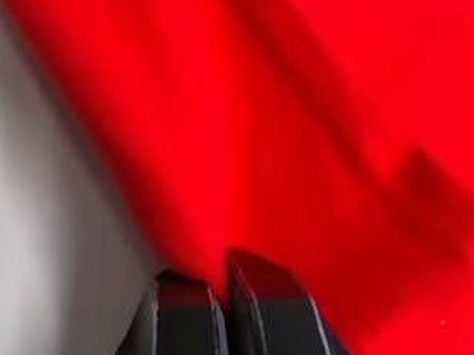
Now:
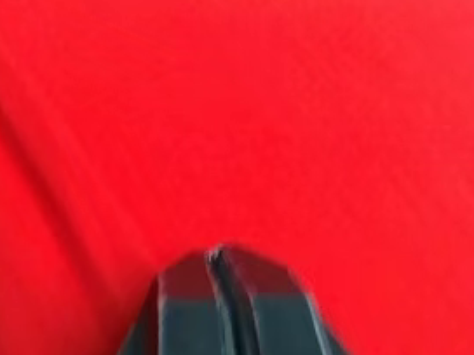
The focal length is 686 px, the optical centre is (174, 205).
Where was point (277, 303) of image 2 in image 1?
on the gripper
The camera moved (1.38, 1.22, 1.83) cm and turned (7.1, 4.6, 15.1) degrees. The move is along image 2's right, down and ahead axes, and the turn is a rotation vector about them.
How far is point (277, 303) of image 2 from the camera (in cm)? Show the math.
In image 1: it moves with the camera, so can't triangulate
Depth by eye ≈ 7.1 cm
